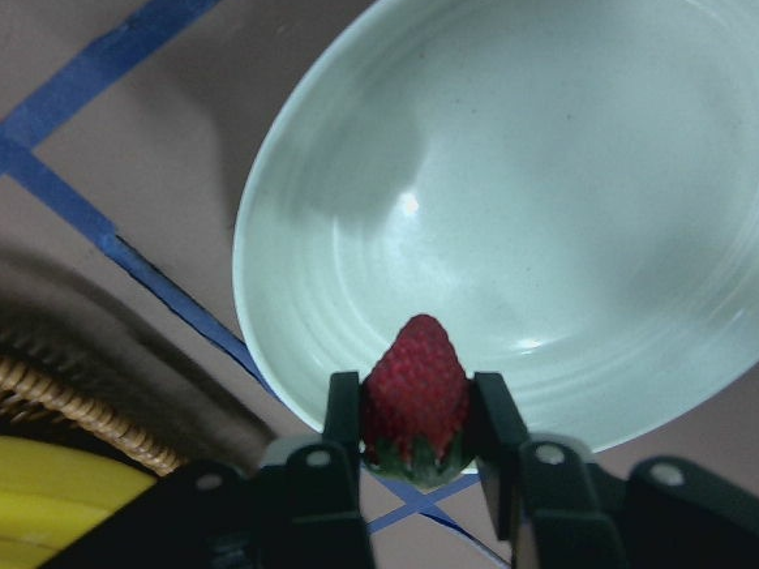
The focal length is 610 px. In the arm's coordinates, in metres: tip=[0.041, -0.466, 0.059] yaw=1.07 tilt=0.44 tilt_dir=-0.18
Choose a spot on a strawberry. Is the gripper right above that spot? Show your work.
Strawberry: at (415, 392)
Where the gripper would land: (418, 401)
Offset right in the image ≈ -0.003 m
Offset up in the image ≈ 0.019 m
Image right, in the arm's axes = (cos(yaw), sin(yaw)) = (cos(1.07), sin(1.07)) = (0.480, 0.877)
Image up, in the arm's axes = (-sin(yaw), cos(yaw)) = (-0.877, 0.480)
Move = offset right × image right + offset up × image up = -0.003 × (0.480, 0.877) + 0.019 × (-0.877, 0.480) = (-0.018, 0.006) m
Target = tip + move = (0.041, -0.466) + (-0.018, 0.006) = (0.023, -0.460) m
Distance to move = √((-0.018)² + 0.006²) = 0.019 m
Lined up (within 0.02 m)? 0.019 < 0.02, so yes
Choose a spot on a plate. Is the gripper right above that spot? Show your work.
Plate: at (528, 154)
Where the gripper would land: (418, 401)
Offset right in the image ≈ 0.042 m
Offset up in the image ≈ 0.042 m
Image right, in the arm's axes = (cos(yaw), sin(yaw)) = (cos(1.07), sin(1.07)) = (0.480, 0.877)
Image up, in the arm's axes = (-sin(yaw), cos(yaw)) = (-0.877, 0.480)
Move = offset right × image right + offset up × image up = 0.042 × (0.480, 0.877) + 0.042 × (-0.877, 0.480) = (-0.017, 0.057) m
Target = tip + move = (0.041, -0.466) + (-0.017, 0.057) = (0.024, -0.409) m
Distance to move = √((-0.017)² + 0.057²) = 0.059 m
Lined up (within 0.02 m)? 0.059 ≥ 0.02, so no
